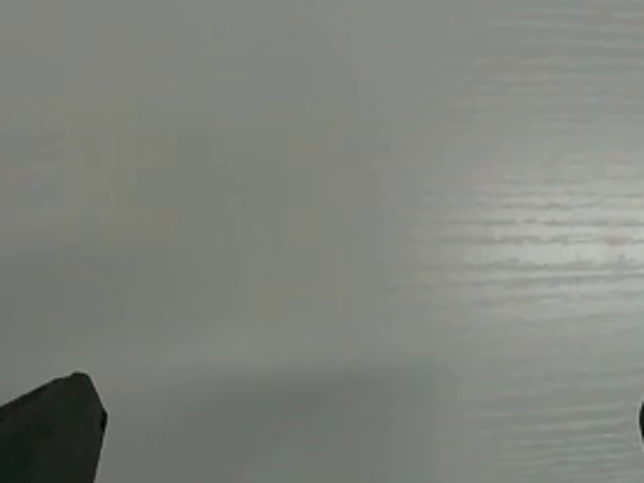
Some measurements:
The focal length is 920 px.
[request] What's the depth of pixel (197, 428) in this frame? Report lengths in mm. Digits only.
[reply] 251
[request] How far does the camera sit from pixel (73, 115)? Report lengths in mm. Digits only.
[reply] 255
[request] Based on this photo, what's the distance between pixel (549, 36) and pixel (192, 360)? Report lengths in mm. Digits only.
[reply] 134
[request] Distance of pixel (549, 36) from the lens? Report lengths in mm. Digits only.
[reply] 256
[request] depth of pixel (183, 421)
Report lengths in mm. Digits only.
[reply] 251
[request] Distance between pixel (197, 428) and pixel (584, 155) please
Report lengths in mm. Digits only.
[reply] 132
[request] Could you estimate how far pixel (584, 155) is from the camera? Report lengths in mm. Digits only.
[reply] 254
